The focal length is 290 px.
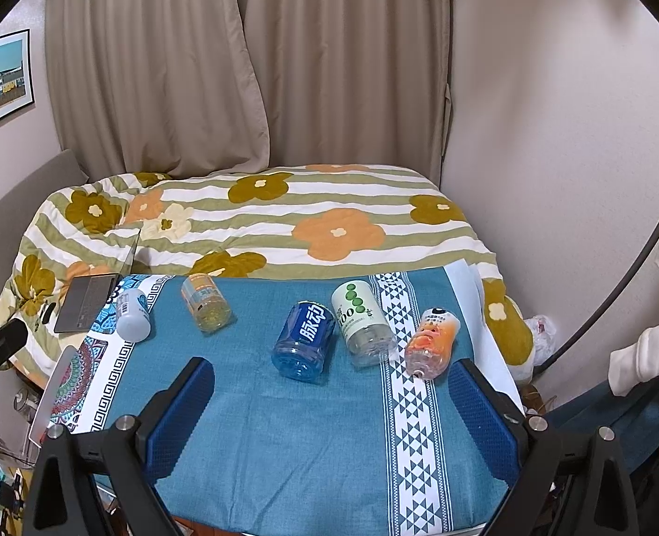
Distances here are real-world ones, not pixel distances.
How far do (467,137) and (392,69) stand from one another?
0.504 metres

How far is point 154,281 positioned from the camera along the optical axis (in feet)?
1.637

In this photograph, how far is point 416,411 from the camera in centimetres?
31.4

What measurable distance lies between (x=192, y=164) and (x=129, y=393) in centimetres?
137.6

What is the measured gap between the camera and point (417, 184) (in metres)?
1.212

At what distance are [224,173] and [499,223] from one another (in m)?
1.249

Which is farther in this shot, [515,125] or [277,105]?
[277,105]

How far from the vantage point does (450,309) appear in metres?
0.436

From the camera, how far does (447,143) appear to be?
1273mm

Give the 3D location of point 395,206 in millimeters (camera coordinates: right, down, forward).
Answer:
(247, -233, 1046)

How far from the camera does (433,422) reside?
0.985 feet

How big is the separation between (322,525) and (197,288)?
1.182 feet

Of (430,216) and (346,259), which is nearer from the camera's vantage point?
(346,259)

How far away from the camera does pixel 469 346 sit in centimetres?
37.8

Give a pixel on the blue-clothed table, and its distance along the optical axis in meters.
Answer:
[281,430], 0.300 meters

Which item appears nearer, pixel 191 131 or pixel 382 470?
pixel 382 470

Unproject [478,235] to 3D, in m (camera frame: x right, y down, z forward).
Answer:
(0.631, -0.142, 1.103)

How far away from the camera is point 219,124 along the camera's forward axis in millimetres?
1217
